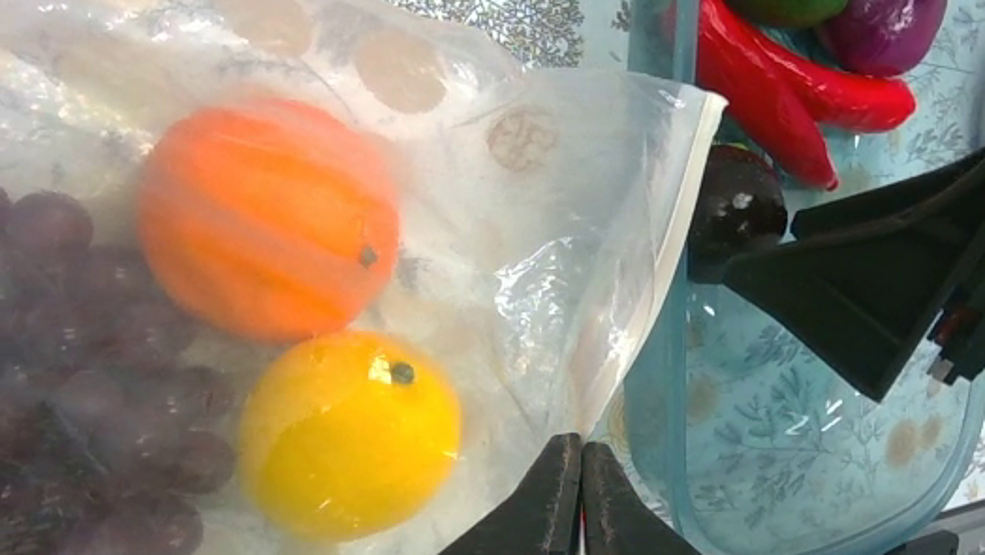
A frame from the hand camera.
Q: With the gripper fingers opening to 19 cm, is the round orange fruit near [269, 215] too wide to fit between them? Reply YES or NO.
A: NO
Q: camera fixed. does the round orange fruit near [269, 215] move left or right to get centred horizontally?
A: right
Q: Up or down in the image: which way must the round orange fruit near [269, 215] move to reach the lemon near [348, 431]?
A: down
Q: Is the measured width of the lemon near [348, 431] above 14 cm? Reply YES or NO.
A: NO
